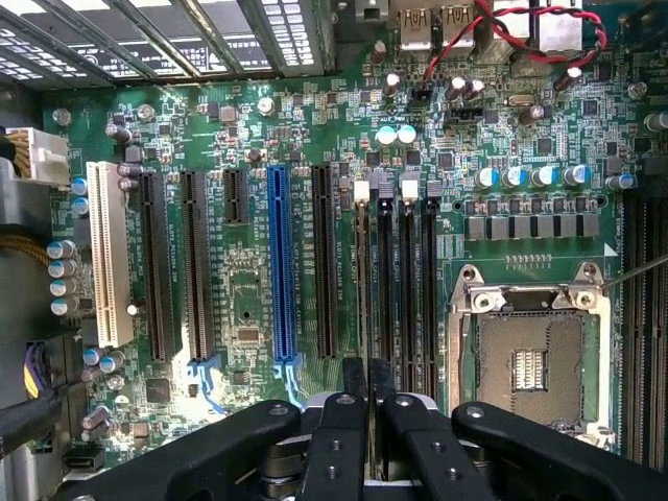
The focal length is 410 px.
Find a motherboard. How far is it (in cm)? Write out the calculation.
Pixel: (272, 230)
Edge pixels: (71, 255), (622, 237)
Apparent size = √((622 − 71)² + (255 − 237)²) = 551 px
Physical size ≈ 26.8 cm
Distance = focal length × physical size / apparent size = 410 × 26.8 / 551 = 19.9 cm
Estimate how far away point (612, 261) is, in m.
0.19
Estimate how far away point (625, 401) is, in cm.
19.7
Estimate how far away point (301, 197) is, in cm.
19.8
